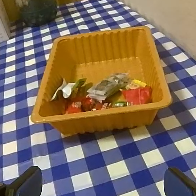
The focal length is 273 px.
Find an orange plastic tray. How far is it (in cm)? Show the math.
Position in the image: (155, 59)
Edges: (38, 90), (164, 73)
Apparent span = √((164 - 38)² + (90 - 73)²) = 127 px
Actual span ≈ 21.4 cm
Depth = focal length × actual span / apparent span = 273 × 21.4 / 127 = 46.0 cm
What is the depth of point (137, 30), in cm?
57.5
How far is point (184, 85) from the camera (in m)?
0.506
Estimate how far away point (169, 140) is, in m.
0.413
